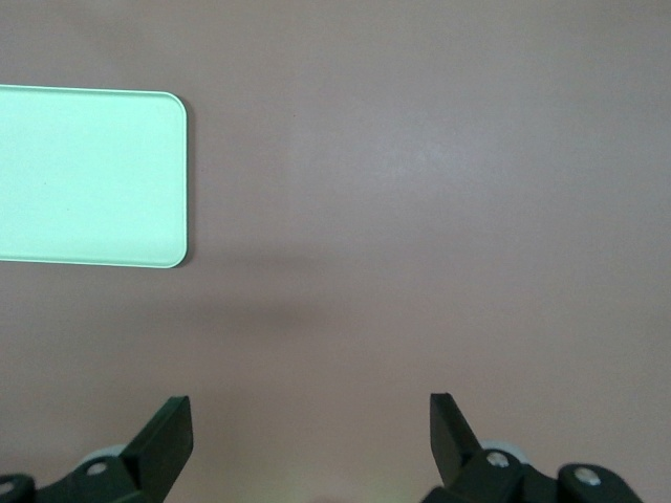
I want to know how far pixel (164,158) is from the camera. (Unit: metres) Estimated at 0.618 metres.
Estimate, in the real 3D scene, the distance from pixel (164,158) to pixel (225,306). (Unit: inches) Looks like 9.7 inches.
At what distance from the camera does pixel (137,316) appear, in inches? Approximately 25.8 inches.
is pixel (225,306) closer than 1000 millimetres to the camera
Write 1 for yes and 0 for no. 1
